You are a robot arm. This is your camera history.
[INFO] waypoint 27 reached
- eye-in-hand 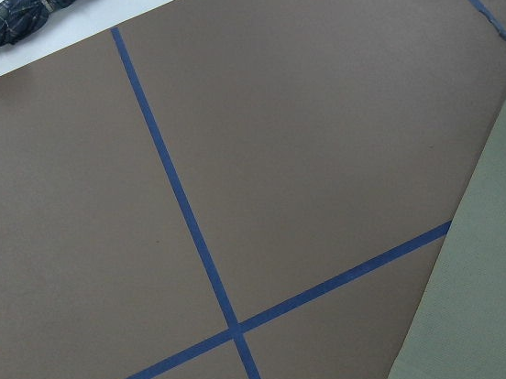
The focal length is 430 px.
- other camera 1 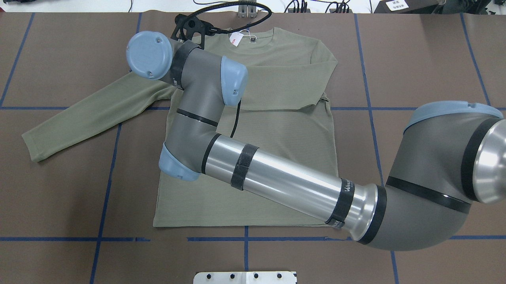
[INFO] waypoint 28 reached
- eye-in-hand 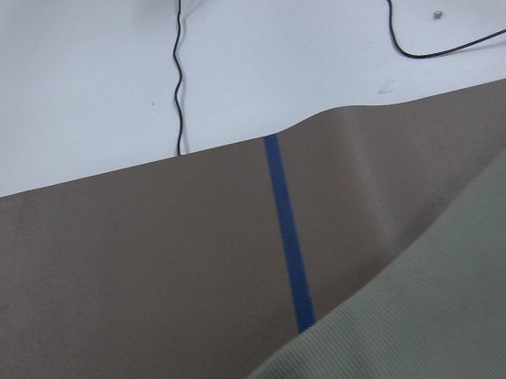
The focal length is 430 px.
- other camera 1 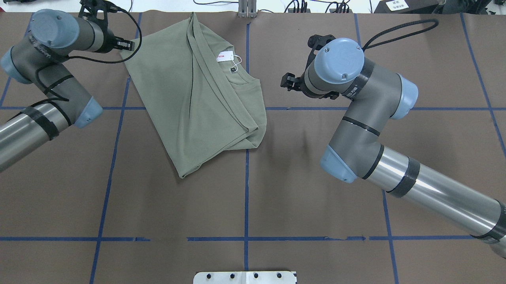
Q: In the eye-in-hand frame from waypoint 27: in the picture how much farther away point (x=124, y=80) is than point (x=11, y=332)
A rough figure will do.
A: Point (x=124, y=80) is 8 cm farther back.
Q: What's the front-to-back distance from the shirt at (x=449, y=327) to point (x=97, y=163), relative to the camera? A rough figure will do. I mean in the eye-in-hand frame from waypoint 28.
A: Point (x=97, y=163) is farther by 26 cm.
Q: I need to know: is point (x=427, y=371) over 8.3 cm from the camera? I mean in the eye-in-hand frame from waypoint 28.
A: Yes
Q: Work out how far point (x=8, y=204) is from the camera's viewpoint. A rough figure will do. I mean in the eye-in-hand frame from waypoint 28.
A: It's 33 cm away.
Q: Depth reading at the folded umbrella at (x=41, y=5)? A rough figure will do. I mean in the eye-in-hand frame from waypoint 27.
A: About 66 cm from the camera.
